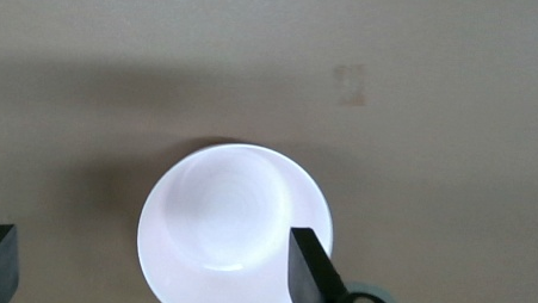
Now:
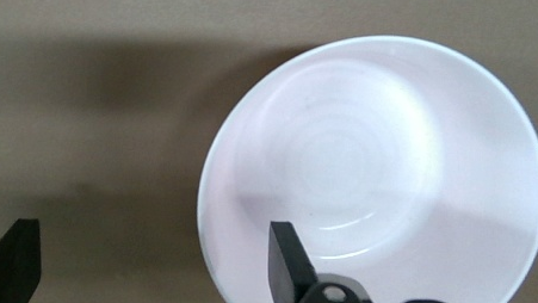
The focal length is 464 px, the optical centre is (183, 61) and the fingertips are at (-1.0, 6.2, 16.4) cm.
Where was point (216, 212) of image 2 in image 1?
[151, 226]
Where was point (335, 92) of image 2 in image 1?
[230, 166]
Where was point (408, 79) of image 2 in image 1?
[272, 163]
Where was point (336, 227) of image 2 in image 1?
[224, 249]
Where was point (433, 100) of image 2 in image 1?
[285, 178]
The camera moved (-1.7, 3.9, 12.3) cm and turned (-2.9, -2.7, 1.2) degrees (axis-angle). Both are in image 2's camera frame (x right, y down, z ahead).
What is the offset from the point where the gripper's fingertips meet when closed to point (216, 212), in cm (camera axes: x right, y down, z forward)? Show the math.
Same point in image 1: (151, 226)
Lens distortion: small
Without the rotation = (151, 226) rotated by (2.9, 2.7, -1.2) degrees = (176, 200)
Shift in x = 176 − 216 = -40 px
Pixels from centre = 176 − 183 = -7 px
Depth = (focal length × move right − pixels from centre × move ahead) / shift = (464 × (-1.7) − (-7) × 12.3) / (-40) = (-788.8 − (-86.1)) / (-40) = -702.7 / (-40) = 17.6 cm
Right of the camera = (x − centre x) × depth / focal length = (216 − 183) × 17.6 / 464 = 1.3 cm
Down from the camera = (y − centre y) × depth / focal length = (212 − 61) × 17.6 / 464 = 5.7 cm
From the fingertips = (right, down, depth) − fingertips = (1.3, 5.7, 17.6) − (-1.0, 6.2, 16.4) = (2.3, -0.5, 1.2) cm
If I closed now, would that point be between the fingertips? maybe
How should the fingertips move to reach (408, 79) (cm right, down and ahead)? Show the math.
Same point in image 1: (272, 163)
Lens distortion: small
Without the rotation = (272, 163) rotated by (2.9, 2.7, -1.2) degrees = (296, 137)
Shift in x = 296 − 408 = -112 px
Pixels from centre = 296 − 183 = 113 px
Depth = (focal length × move right − pixels from centre × move ahead) / shift = (464 × (-1.7) − 113 × 12.3) / (-112) = (-788.8 − 1389.9) / (-112) = -2178.7 / (-112) = 19.5 cm
Right of the camera = (x − centre x) × depth / focal length = (408 − 183) × 19.5 / 464 = 9.5 cm
Down from the camera = (y − centre y) × depth / focal length = (79 − 61) × 19.5 / 464 = 0.8 cm
From the fingertips = (right, down, depth) − fingertips = (9.5, 0.8, 19.5) − (-1.0, 6.2, 16.4) = (10.5, -5.4, 3.1) cm
If I closed now, would that point be between the fingertips? no
